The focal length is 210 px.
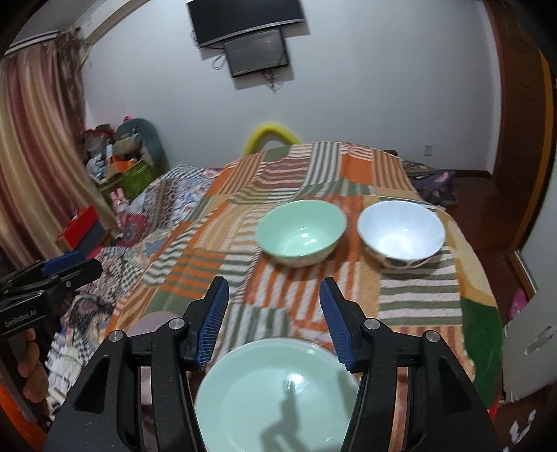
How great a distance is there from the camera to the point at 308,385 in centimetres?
19.6

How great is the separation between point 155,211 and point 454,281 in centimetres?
107.1

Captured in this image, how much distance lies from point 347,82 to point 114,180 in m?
1.778

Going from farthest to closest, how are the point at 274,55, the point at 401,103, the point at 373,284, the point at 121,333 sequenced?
the point at 401,103 → the point at 274,55 → the point at 373,284 → the point at 121,333

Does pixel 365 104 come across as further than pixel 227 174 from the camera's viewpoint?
Yes

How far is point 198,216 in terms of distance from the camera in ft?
2.166

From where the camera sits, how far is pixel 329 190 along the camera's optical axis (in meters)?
0.497

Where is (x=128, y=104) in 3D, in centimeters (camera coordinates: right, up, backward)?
(-121.8, 107.3, -128.6)

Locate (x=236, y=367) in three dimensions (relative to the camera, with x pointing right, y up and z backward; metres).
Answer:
(-0.044, -0.166, -0.223)

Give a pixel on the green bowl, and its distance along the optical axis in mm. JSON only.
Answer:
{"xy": [301, 231], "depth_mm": 378}

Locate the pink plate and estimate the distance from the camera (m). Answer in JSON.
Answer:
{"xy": [153, 323], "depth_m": 0.270}

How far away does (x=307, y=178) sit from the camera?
62.4 cm

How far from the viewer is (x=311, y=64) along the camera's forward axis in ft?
3.487

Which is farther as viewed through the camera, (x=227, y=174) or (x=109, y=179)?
(x=109, y=179)

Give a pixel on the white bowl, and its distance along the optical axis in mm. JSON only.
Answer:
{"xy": [400, 233], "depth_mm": 322}

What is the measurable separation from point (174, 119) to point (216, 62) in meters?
0.558

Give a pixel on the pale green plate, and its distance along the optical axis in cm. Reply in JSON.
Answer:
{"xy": [279, 396], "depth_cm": 19.5}

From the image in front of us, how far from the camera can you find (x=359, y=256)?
12.60 inches

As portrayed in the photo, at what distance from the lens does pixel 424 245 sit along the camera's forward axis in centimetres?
27.8

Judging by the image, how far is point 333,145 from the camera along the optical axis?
713mm

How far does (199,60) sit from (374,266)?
1617 millimetres
